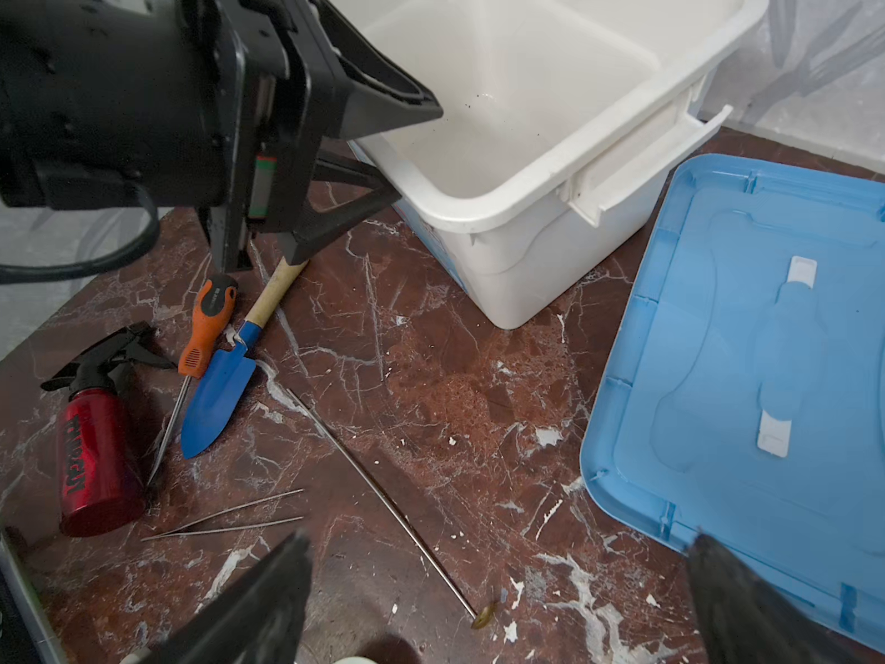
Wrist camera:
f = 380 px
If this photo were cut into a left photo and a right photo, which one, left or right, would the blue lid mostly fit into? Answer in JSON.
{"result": "right"}

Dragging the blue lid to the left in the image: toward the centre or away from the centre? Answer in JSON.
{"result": "toward the centre"}

